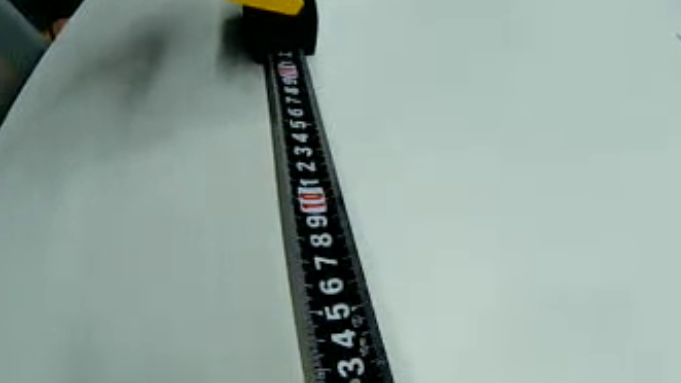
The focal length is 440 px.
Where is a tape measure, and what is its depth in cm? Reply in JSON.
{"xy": [344, 357], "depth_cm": 12.6}
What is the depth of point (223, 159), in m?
0.202
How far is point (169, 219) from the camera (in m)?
0.181
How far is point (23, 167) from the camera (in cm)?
20.5
